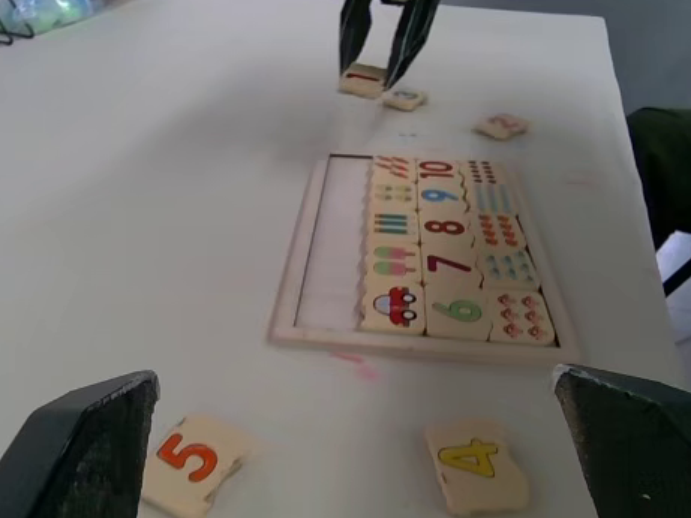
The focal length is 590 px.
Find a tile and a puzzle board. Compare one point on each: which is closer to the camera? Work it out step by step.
Tile: pixel (480, 478), depth ≈ 19.7 cm
Puzzle board: pixel (417, 259), depth ≈ 29.9 cm
Comparison: 19.7 < 29.9
Answer: tile
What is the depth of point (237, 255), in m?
0.310
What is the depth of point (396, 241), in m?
0.313
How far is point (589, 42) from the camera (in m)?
0.644
